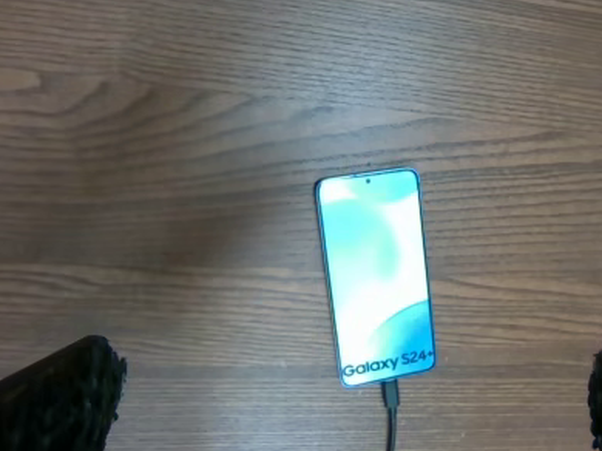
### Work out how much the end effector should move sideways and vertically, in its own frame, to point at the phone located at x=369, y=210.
Right: 6 millimeters and down: 101 millimeters

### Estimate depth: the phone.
361 millimeters

